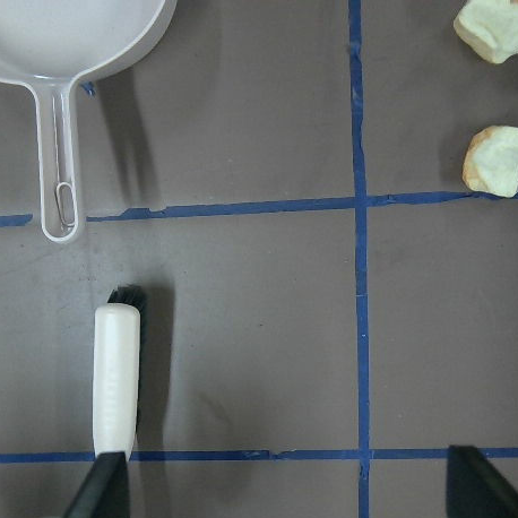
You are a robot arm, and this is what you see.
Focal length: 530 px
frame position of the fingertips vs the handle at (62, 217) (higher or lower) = lower
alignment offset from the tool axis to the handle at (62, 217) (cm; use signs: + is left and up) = 15.7, 7.1
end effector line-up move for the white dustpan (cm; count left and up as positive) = 18.9, 22.2
